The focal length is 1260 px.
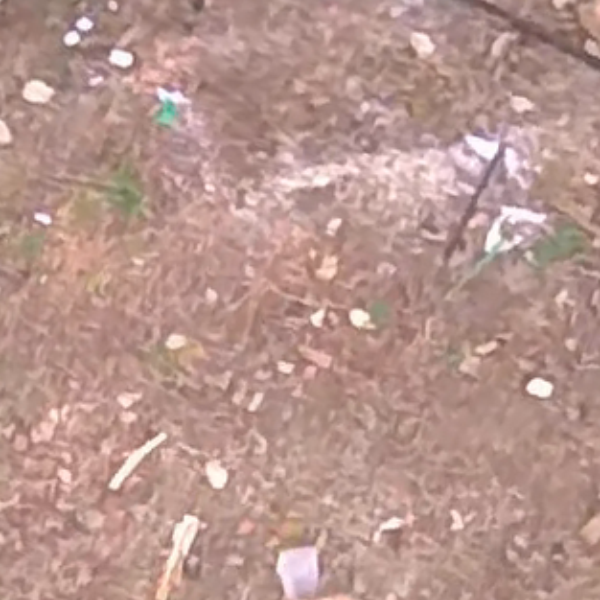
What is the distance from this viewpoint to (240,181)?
5.190ft

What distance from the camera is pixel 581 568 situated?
4.425 ft

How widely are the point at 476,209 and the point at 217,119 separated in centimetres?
34.3

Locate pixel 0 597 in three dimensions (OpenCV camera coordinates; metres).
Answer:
(-0.331, 0.328, 1.389)

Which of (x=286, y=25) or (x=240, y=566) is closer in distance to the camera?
(x=240, y=566)

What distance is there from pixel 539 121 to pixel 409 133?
0.17m

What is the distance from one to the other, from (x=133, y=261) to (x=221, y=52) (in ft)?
1.01

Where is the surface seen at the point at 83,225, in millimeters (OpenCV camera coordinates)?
(-262, -88, 1571)

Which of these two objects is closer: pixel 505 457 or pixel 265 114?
pixel 505 457

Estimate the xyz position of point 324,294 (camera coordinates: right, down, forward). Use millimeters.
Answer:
(30, -6, 1521)

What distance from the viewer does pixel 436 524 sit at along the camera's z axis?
4.542 ft

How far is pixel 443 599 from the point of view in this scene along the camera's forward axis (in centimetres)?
134.3

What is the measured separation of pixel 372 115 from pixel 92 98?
353 mm

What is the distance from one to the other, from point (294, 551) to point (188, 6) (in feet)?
2.43

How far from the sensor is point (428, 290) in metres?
1.52

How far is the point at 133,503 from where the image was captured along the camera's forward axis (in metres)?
1.42

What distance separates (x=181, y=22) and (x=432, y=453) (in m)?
0.66

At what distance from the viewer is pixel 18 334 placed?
152.4 centimetres

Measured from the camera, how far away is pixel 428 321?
1.50 m

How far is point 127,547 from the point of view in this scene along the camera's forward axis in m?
1.40
